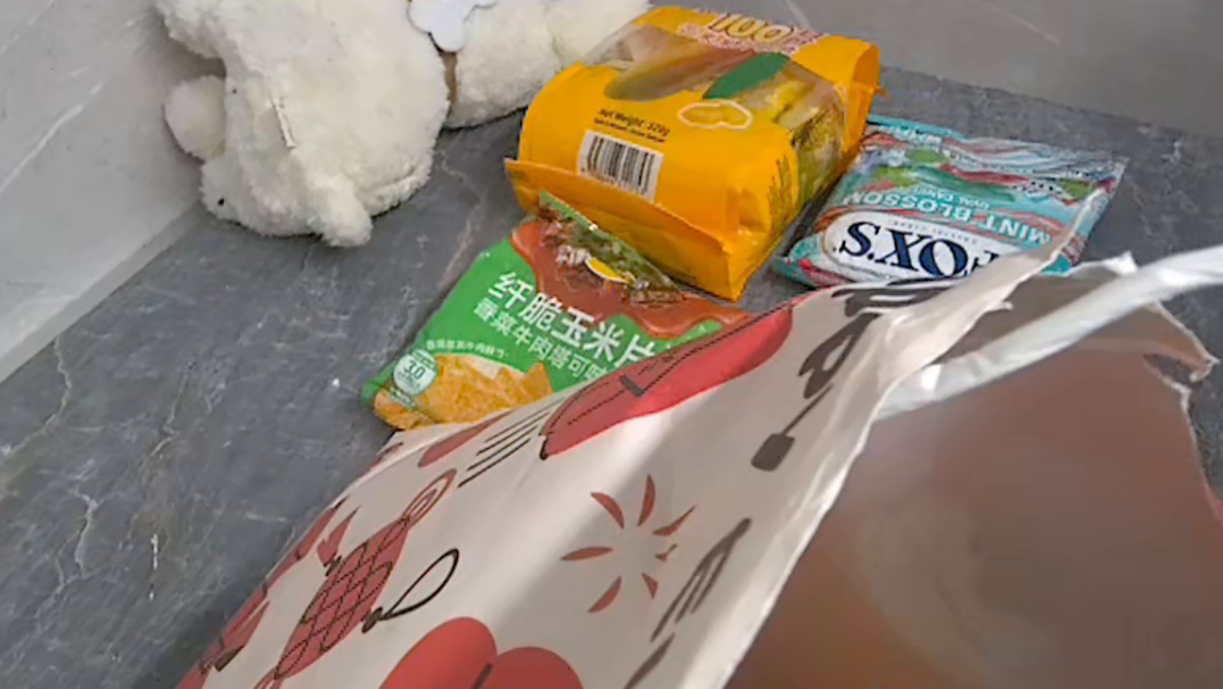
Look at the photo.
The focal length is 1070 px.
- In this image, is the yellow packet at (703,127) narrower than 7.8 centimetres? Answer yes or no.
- No.
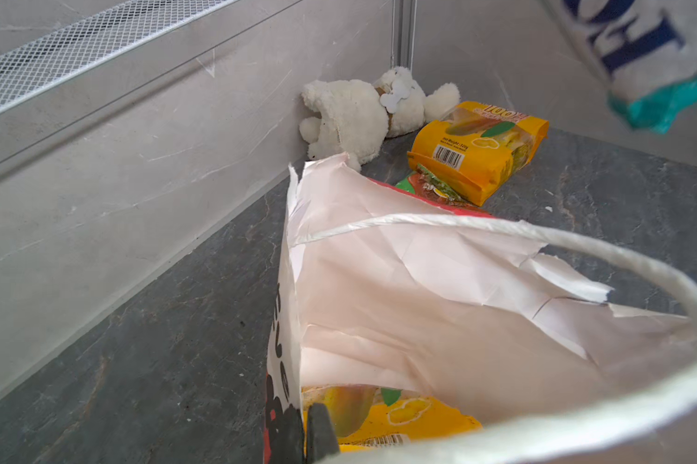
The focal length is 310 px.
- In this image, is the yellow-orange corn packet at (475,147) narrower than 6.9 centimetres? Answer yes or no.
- No.
